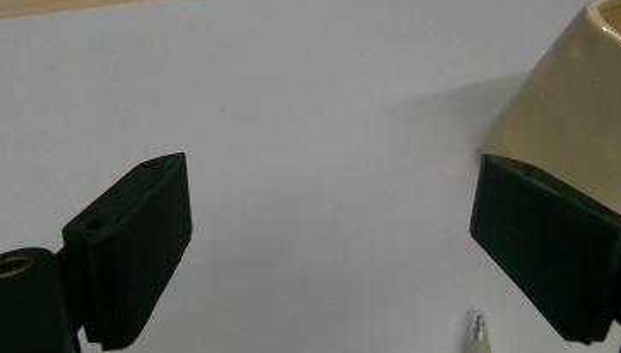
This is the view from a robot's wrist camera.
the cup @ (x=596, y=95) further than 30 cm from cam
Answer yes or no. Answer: No.
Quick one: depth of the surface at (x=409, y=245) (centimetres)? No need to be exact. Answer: 22 cm.
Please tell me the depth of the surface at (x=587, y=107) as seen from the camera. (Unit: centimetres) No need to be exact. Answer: 17 cm.
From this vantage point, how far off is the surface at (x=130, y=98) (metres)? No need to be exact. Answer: 0.26 m.
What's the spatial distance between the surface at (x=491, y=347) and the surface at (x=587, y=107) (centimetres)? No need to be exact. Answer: 13 cm.
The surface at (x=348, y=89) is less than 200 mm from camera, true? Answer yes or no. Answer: No.
